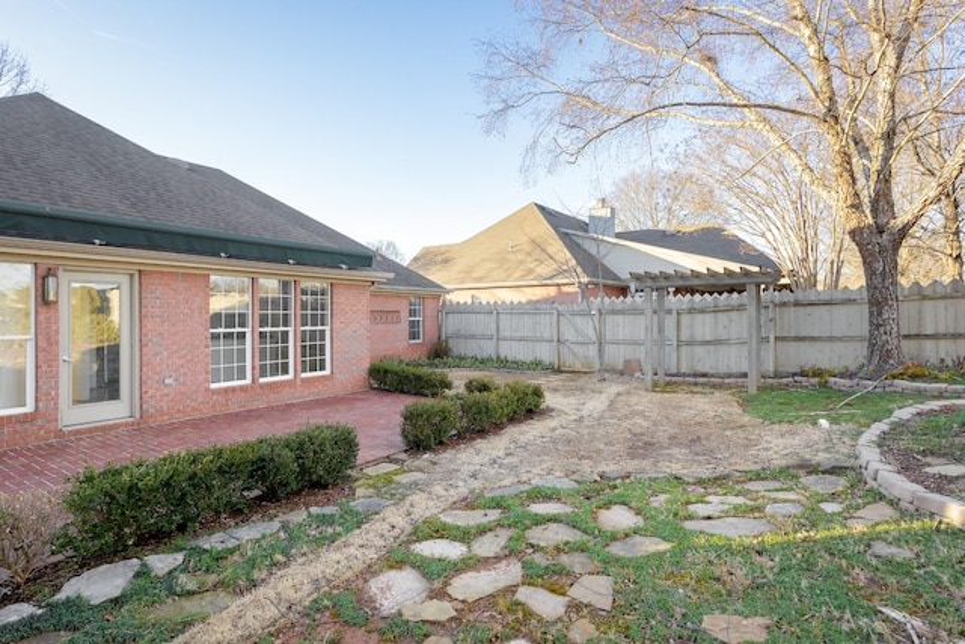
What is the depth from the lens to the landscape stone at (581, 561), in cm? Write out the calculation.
Opposite edges: (559, 563), (596, 563)
True size across the line of sight ≈ 23.8 cm
Apparent size = 596 − 559 = 37 px
Focal length ≈ 520 px
Depth = focal length × true size / apparent size = 520 × 23.8 / 37 = 334.5 cm
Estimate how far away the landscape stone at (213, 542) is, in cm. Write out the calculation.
Opposite edges: (191, 544), (240, 542)
True size across the line of sight ≈ 36.6 cm
Apparent size = √((240 − 191)² + (544 − 542)²) = 49 px
Depth = focal length × true size / apparent size = 520 × 36.6 / 49 = 388.4 cm
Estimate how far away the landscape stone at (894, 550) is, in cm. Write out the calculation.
Opposite edges: (869, 546), (914, 557)
True size across the line of sight ≈ 28.8 cm
Apparent size = √((914 − 869)² + (557 − 546)²) = 46 px
Depth = focal length × true size / apparent size = 520 × 28.8 / 46 = 325.6 cm
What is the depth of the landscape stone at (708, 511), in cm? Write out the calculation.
Opposite edges: (686, 507), (730, 507)
True size across the line of sight ≈ 35.2 cm
Apparent size = 730 − 686 = 44 px
Depth = focal length × true size / apparent size = 520 × 35.2 / 44 = 416.0 cm
